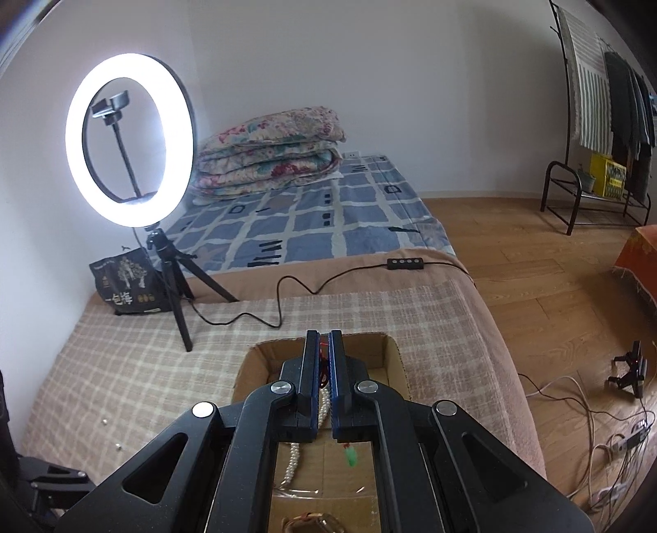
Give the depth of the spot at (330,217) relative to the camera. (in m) 0.723 m
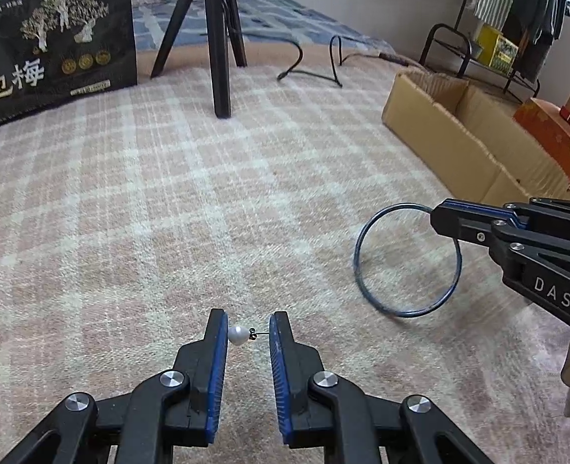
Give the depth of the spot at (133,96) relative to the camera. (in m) 0.278 m
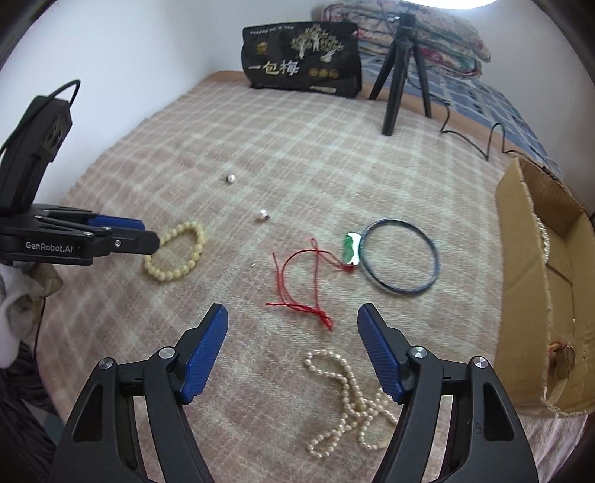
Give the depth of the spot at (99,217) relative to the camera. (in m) 0.152 m
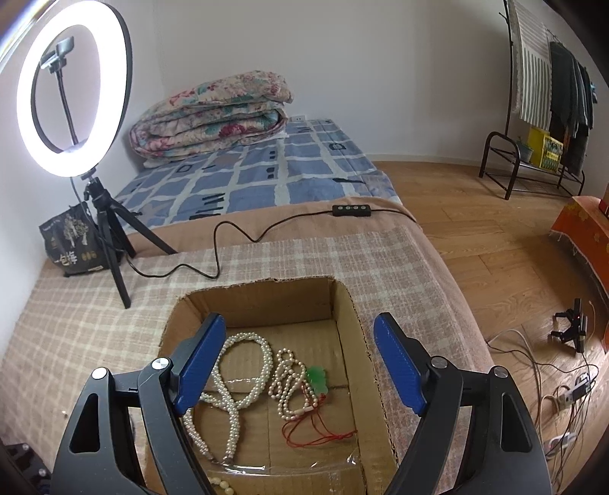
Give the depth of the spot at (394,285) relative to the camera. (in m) 0.275 m
